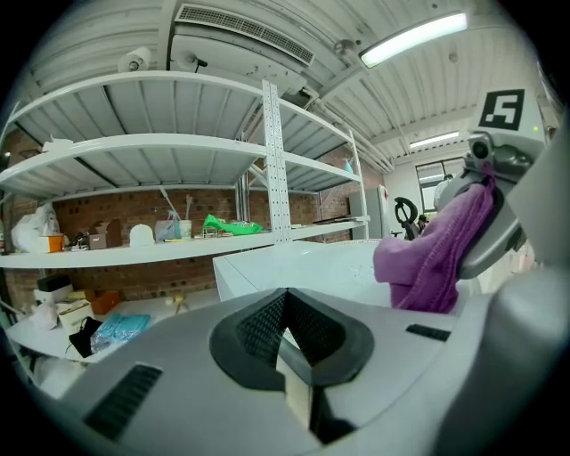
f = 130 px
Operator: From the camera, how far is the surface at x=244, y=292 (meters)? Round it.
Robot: ~0.15 meters
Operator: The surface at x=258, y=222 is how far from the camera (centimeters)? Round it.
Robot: ~130 centimeters
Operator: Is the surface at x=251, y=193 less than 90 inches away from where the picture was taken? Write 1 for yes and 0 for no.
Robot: 1
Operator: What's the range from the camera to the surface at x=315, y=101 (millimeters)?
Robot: ~1351 millimeters
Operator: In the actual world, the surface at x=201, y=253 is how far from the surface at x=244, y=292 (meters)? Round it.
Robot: ~0.38 meters
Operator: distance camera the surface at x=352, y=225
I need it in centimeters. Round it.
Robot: ~108 centimeters
